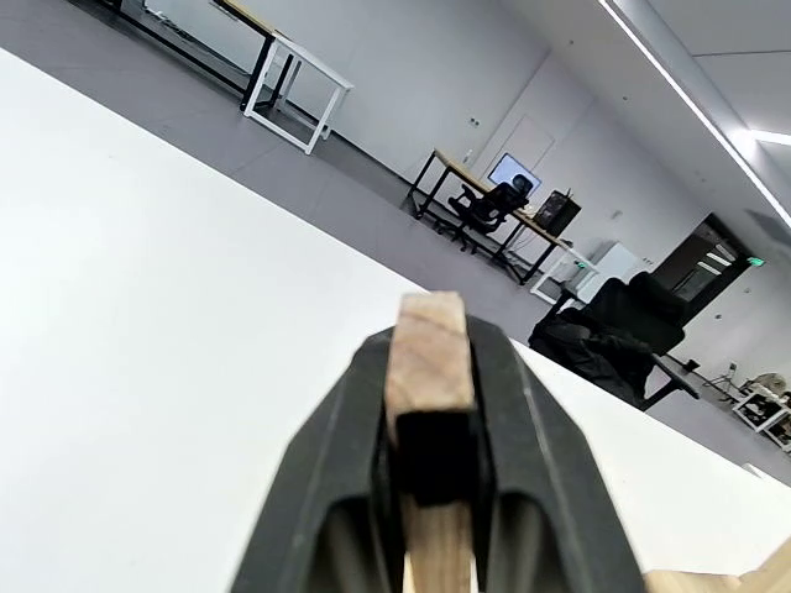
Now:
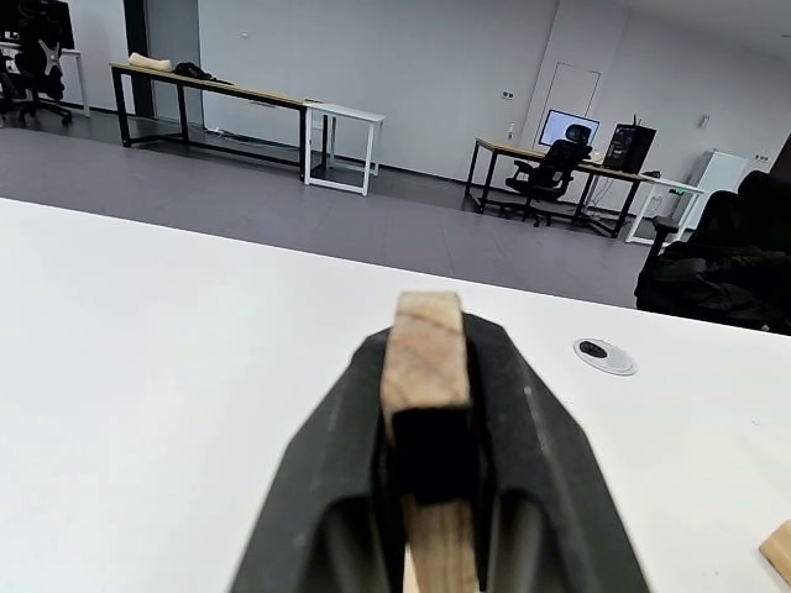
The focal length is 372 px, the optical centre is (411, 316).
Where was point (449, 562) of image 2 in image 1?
moved
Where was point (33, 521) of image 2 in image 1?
out of view
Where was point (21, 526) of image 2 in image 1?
out of view
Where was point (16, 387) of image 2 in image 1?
out of view
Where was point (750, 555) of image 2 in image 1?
out of view
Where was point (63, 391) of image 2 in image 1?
out of view
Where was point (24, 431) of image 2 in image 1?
out of view
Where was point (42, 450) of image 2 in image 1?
out of view
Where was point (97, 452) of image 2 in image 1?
out of view
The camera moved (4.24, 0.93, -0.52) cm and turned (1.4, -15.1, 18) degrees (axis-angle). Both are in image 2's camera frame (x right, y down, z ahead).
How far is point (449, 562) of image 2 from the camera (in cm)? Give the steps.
Match in image 1: it moved, so can't triangulate
Depth ≈ 7.2 cm
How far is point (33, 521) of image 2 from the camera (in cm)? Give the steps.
Match in image 1: out of view, so can't triangulate
Depth ≈ 15.6 cm
